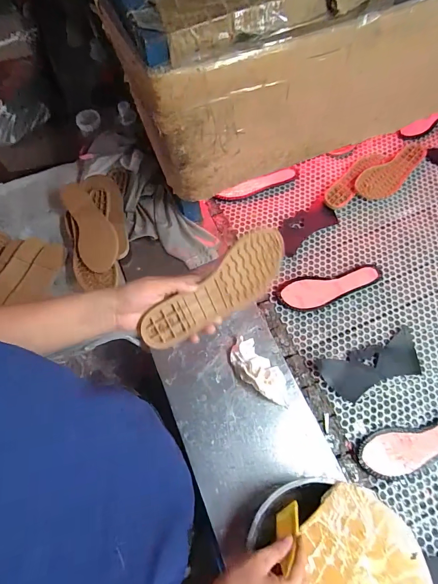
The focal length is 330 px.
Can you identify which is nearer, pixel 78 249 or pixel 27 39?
pixel 78 249

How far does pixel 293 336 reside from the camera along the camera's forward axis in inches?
26.93

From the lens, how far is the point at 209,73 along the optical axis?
0.47m

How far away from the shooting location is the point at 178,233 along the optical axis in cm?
75.3

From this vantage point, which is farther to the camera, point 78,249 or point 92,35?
point 92,35

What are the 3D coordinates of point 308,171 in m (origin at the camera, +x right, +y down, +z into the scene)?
(0.237, -0.319, 0.863)

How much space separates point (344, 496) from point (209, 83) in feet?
2.11

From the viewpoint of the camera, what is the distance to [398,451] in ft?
1.90

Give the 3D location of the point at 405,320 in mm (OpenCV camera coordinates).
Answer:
(394, 60, 687)

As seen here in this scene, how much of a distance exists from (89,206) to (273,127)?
1.459ft

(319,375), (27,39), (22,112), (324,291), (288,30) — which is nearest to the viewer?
(288,30)

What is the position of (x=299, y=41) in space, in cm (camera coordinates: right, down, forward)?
(11.7, -36.7, 47.6)

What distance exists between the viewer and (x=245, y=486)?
1.822ft

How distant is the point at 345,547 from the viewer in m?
0.46

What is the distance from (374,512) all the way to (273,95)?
26.03 inches

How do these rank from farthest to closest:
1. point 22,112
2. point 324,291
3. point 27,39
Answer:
point 22,112
point 27,39
point 324,291

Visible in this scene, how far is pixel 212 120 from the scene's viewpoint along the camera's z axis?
0.53m

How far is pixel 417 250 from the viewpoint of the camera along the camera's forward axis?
0.76 metres

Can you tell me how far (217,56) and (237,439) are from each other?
0.61 meters

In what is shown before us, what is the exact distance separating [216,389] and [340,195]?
55.8 centimetres

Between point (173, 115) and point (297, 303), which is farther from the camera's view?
point (297, 303)

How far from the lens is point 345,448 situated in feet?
1.95

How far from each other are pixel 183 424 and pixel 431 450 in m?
0.44
